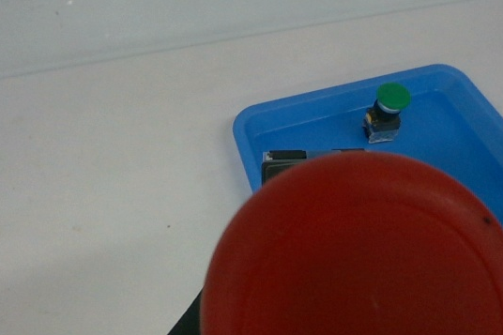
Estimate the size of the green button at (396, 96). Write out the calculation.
Physical span: about 3.8 cm
Edge pixels: (376, 96), (410, 96)
Span in the image = 410 - 376 = 34 px
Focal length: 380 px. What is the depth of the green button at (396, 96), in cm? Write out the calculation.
Depth = focal length * physical span / span in the image = 380 * 3.8 / 34 = 42.5 cm
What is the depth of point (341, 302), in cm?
6.2
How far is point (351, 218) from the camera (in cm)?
6.6
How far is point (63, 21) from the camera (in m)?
0.508
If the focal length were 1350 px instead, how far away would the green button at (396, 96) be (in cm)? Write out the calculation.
Depth = focal length * physical span / span in the image = 1350 * 3.8 / 34 = 150.9 cm
